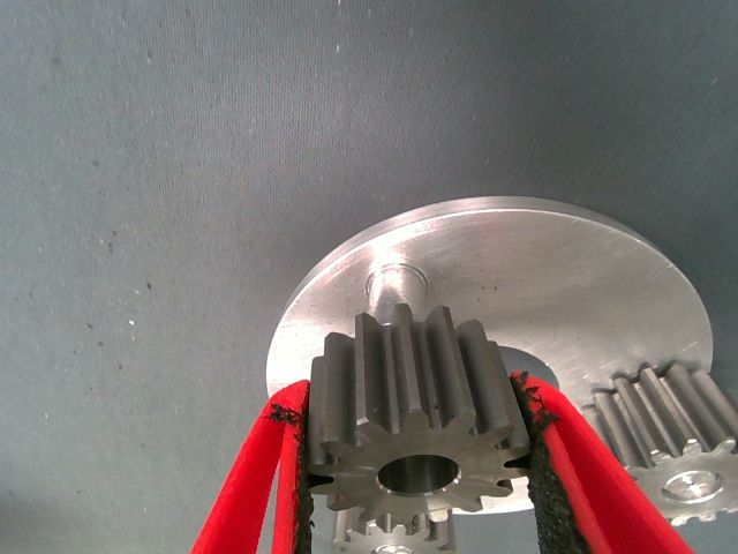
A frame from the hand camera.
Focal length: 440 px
How far off is the spot at pixel (375, 347) from whoever took this picture?
(A) 2 in
(B) 3 in
(B)
How far from the camera would you say the spot at pixel (623, 81) is?
(A) 4 in
(B) 8 in
(A)
Distance, the spot at pixel (623, 81) to the spot at pixel (354, 377)?
(A) 15 in
(B) 2 in
(C) 7 in
(D) 3 in
(D)
What's nearer the camera in this picture, the spot at pixel (415, 530) or the spot at pixel (354, 377)?
(A) the spot at pixel (415, 530)
(B) the spot at pixel (354, 377)
(B)
Find the depth of the spot at pixel (644, 200).
(A) 5 in
(B) 7 in
(C) 2 in
(D) 3 in
(A)
Is the spot at pixel (616, 25) less than 8 in away from where the picture was taken?
(A) No
(B) Yes
(B)
The spot at pixel (657, 85) is how far from the camera?
(A) 4 in
(B) 2 in
(A)
